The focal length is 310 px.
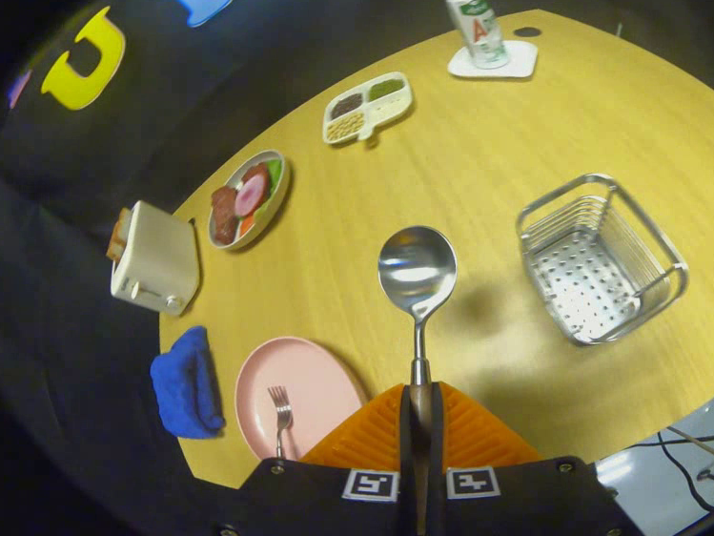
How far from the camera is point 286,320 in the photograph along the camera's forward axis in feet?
1.247

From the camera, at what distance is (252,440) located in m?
0.316

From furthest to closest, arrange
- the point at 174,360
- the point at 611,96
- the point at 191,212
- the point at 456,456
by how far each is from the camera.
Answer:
the point at 191,212, the point at 174,360, the point at 611,96, the point at 456,456

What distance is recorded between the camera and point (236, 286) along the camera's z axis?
46.5 centimetres

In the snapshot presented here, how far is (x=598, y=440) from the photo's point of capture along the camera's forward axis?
0.150 metres

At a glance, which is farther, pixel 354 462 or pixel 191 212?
pixel 191 212

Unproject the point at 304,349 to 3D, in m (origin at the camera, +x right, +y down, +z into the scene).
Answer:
(-0.061, 0.102, 0.327)

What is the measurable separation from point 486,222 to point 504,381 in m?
0.174

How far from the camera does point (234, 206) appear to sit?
0.509 meters

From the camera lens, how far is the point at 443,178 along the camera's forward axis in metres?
0.326

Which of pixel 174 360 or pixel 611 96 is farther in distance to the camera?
pixel 174 360

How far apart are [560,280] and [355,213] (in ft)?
0.837

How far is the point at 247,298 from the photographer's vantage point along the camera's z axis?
43.9cm

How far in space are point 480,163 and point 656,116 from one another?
0.253 metres

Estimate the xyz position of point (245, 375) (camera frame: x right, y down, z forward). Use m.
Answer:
(-0.150, 0.154, 0.353)

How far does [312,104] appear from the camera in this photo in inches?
22.71

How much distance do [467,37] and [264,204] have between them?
421 millimetres

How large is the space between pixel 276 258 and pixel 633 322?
42.9 cm

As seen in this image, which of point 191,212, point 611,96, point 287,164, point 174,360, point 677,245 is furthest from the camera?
point 191,212

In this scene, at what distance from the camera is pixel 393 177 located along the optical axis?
36.9 cm

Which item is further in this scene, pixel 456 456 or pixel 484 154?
pixel 484 154

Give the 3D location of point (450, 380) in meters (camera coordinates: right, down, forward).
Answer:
(0.078, 0.116, 0.248)

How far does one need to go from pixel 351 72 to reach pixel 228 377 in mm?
706
